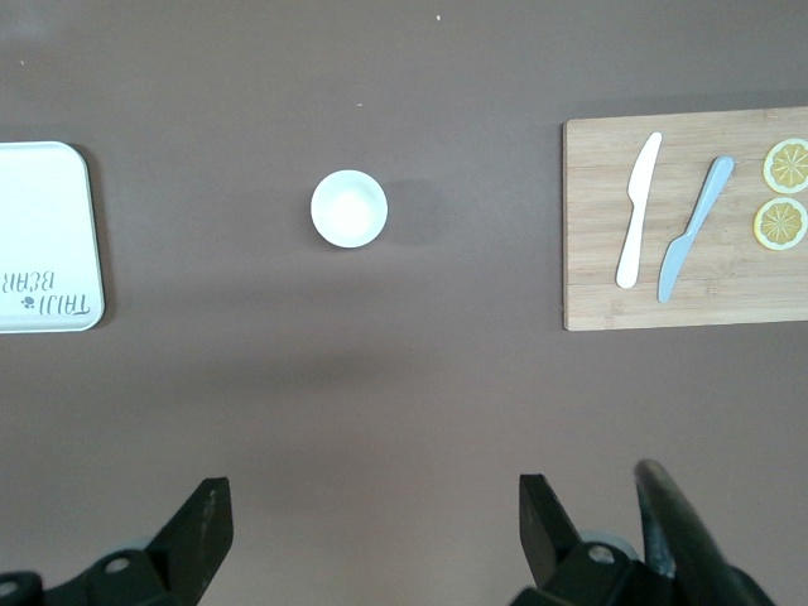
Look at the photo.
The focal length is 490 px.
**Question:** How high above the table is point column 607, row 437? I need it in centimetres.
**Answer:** 0.0 cm

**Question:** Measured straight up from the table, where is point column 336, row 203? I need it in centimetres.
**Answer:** 5.0 cm

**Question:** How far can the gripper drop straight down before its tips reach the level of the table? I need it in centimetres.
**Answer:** 42.3 cm

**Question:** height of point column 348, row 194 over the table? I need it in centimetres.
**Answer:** 5.3 cm

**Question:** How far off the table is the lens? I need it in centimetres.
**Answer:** 57.6 cm

